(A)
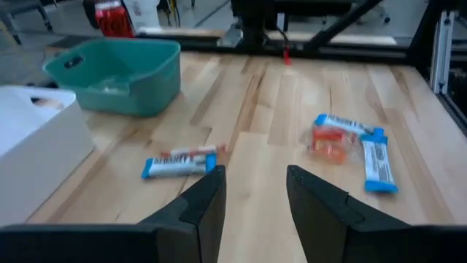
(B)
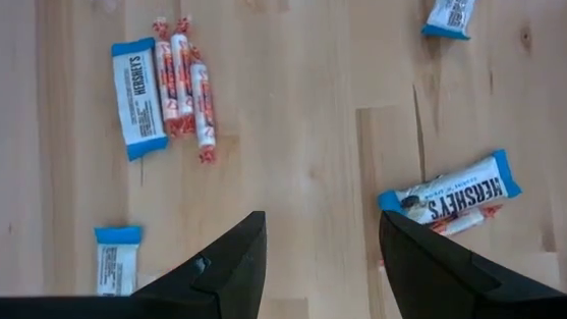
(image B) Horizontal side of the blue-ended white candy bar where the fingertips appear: right
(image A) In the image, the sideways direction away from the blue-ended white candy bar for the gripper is left.
